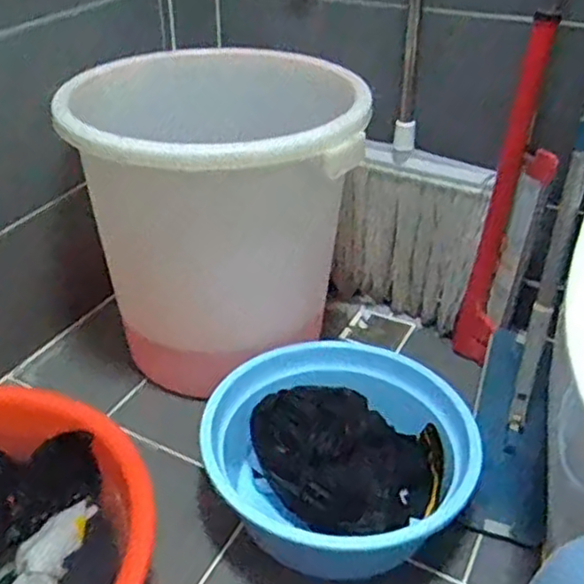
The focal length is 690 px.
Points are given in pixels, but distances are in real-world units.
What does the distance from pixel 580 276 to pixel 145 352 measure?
28.10 inches

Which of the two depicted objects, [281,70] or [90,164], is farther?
[281,70]

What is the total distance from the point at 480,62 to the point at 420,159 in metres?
0.220

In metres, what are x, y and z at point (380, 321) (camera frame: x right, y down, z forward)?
(0.187, 0.062, 1.473)

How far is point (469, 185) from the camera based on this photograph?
4.039 feet

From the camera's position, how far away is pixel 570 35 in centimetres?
114.1

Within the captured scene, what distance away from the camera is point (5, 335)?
4.209ft

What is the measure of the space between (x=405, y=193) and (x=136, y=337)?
564 millimetres

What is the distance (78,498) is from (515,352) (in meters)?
0.786

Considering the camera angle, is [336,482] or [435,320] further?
[435,320]

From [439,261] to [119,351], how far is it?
0.651 m

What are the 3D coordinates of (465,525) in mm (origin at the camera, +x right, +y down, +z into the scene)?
(248, 334, 1008)

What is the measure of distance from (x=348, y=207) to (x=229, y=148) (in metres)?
0.556

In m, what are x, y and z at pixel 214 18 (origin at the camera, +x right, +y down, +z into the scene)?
(-0.164, -0.578, 1.442)

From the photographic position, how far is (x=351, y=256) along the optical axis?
4.779 ft

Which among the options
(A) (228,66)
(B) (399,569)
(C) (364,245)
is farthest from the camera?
(C) (364,245)

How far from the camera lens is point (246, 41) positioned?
1.446 meters

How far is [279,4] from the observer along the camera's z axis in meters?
1.363

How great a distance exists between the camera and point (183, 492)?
111.3 cm

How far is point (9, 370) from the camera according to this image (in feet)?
4.204

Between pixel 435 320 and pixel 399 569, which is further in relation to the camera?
pixel 435 320

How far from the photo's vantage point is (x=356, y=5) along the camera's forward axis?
1.272 m

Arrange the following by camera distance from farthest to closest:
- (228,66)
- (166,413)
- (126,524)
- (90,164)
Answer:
(228,66), (166,413), (90,164), (126,524)
